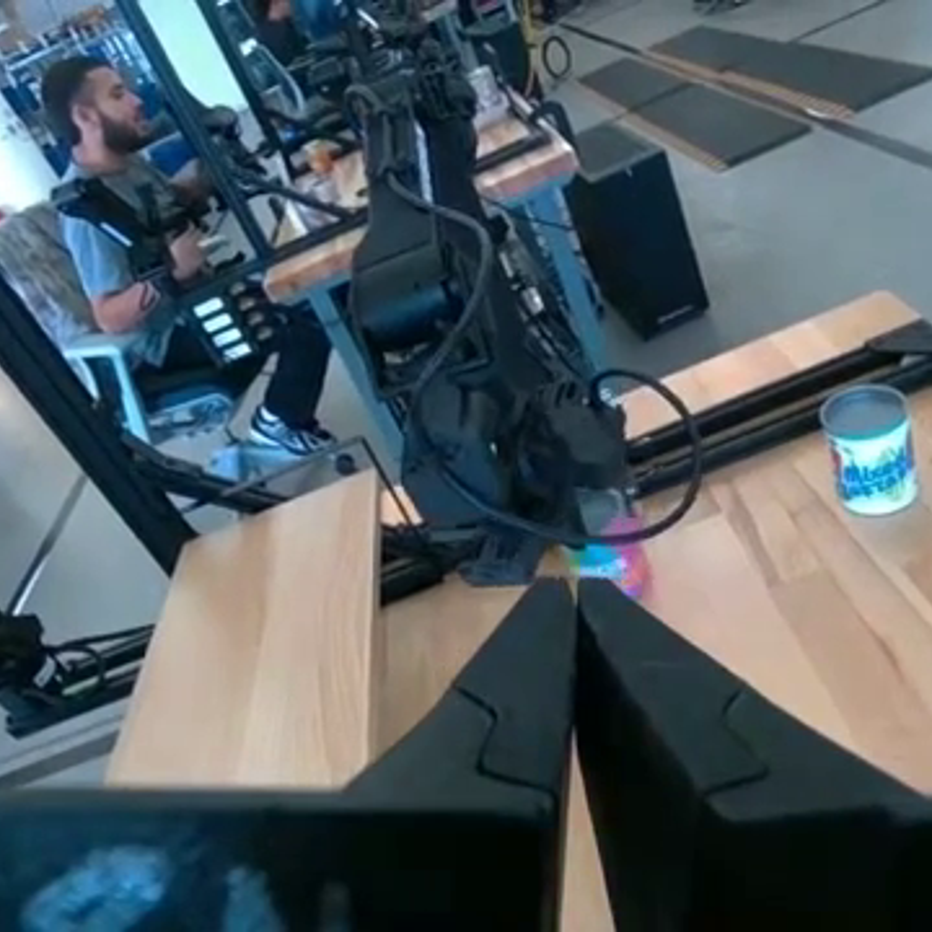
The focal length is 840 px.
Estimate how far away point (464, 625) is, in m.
0.772
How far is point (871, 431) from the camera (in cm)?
64.4
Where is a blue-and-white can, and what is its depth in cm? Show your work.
Position in the image: (863, 412)
Endpoints: (860, 388), (880, 513)
Size in pixels = √((880 − 860)² + (513 − 388)²) = 127 px
Real size ≈ 10.2 cm
Distance from the camera = focal length × real size / size in pixels = 840 × 10.2 / 127 = 67.5 cm
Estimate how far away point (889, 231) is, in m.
2.776
